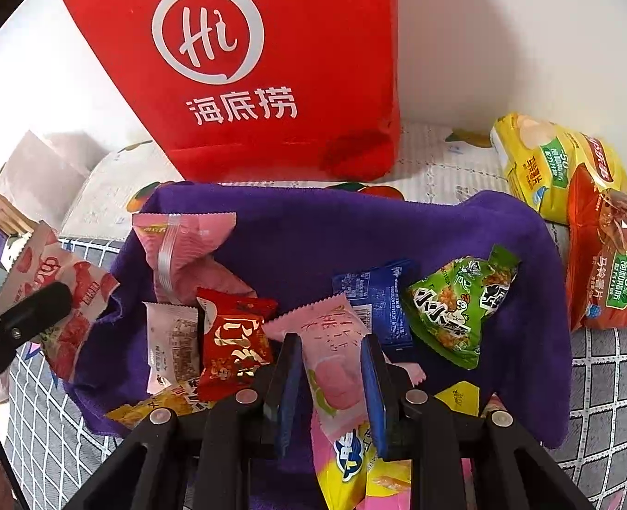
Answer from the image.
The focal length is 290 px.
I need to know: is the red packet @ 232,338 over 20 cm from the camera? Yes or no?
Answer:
No.
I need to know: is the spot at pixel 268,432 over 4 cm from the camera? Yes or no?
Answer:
Yes.
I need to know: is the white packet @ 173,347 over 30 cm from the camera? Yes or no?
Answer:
No.
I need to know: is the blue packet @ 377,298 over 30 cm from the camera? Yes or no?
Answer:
No.
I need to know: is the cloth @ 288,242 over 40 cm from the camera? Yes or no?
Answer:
No.
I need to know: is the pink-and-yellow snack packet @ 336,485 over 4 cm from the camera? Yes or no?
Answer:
Yes.
